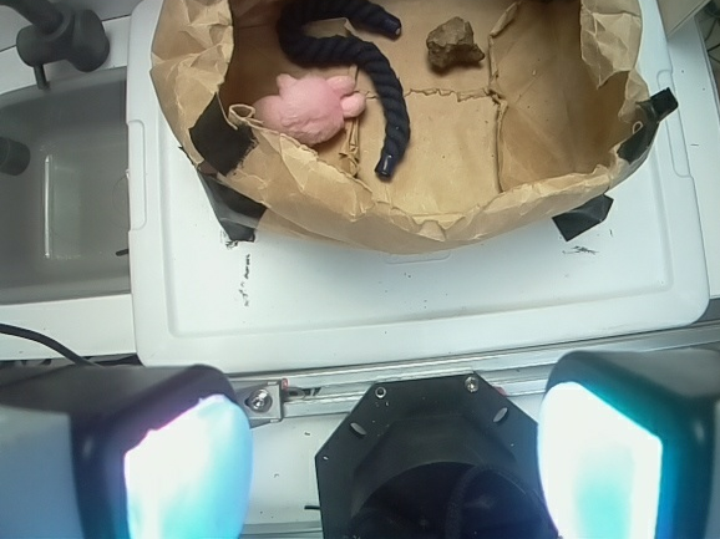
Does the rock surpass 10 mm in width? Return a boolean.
True

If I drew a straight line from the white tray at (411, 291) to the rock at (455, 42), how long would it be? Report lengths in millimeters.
Estimated: 171 mm.

